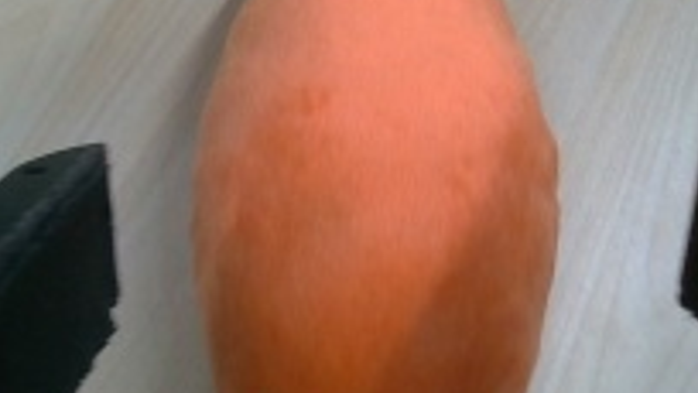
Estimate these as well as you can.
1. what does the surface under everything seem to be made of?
it looks like pale wood, or something with a wood-grain finish.
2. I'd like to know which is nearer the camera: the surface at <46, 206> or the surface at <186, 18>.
The surface at <46, 206>
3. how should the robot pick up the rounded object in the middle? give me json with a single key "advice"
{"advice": "center the jaws on either side of it, close slowly with a gentle grip, and check it isn't slipping before lifting"}
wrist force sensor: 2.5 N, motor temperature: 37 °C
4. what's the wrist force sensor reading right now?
the wrist force sensor reads 2.5 N.
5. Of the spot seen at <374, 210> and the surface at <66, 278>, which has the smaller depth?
The surface at <66, 278>
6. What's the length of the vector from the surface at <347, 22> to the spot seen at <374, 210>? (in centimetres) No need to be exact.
4 centimetres
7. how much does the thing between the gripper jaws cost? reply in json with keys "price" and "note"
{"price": null, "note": "can't tell the price from a photo"}
